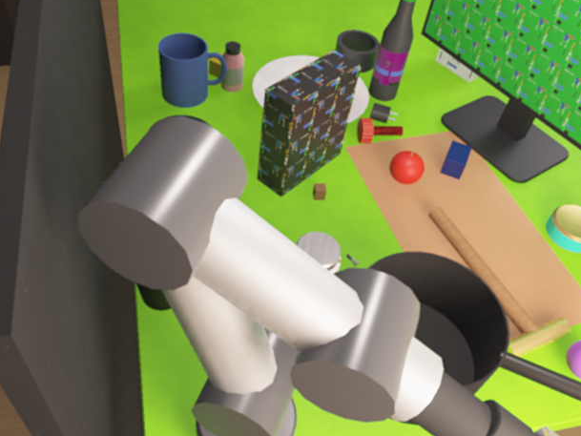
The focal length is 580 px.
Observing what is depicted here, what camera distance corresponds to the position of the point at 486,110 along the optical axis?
1.199 metres

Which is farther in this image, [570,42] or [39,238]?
[570,42]

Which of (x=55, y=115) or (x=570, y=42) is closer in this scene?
(x=55, y=115)

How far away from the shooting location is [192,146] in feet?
1.431

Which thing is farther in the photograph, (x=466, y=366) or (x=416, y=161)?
(x=416, y=161)

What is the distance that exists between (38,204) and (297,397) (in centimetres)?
45.6

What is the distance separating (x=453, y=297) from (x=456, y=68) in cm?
65.3

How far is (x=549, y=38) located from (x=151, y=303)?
79.1cm

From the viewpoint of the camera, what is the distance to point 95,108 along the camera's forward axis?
99.3cm

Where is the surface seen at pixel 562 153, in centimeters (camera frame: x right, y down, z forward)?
(53.4, -12.7, 113.3)

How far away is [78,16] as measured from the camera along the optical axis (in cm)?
86.0

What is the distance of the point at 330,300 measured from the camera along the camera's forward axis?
0.476 metres

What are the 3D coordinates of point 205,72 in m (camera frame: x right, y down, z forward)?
(-0.161, -0.276, 1.090)

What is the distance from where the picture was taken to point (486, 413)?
0.531 meters

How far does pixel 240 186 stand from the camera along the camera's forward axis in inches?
18.58

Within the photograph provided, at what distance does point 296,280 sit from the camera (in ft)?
1.521

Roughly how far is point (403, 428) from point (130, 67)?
86.8 centimetres
